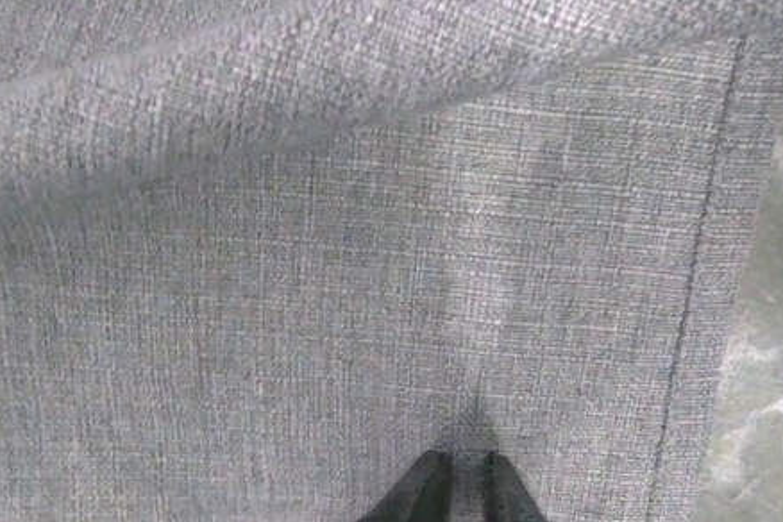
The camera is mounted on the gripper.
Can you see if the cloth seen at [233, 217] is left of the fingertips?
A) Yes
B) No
A)
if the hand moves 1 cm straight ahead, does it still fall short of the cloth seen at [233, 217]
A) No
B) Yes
B)
